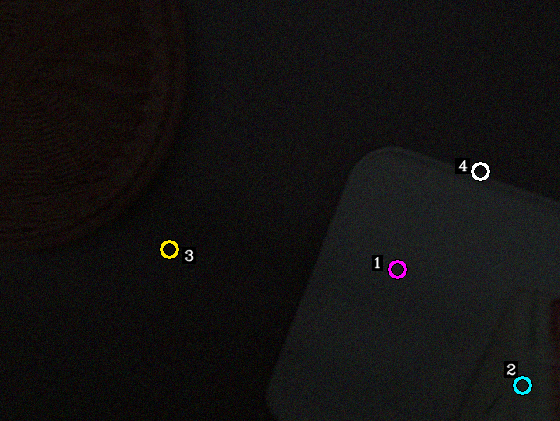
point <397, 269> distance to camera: 560 mm.
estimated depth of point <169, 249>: 563 mm.
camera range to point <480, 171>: 544 mm.
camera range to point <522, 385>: 515 mm.
